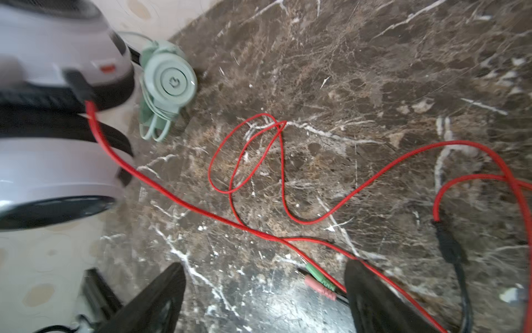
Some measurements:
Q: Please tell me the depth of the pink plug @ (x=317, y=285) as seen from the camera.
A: About 19.6 cm.
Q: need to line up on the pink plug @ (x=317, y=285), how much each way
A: Right: 5.7 cm, then down: 10.8 cm.
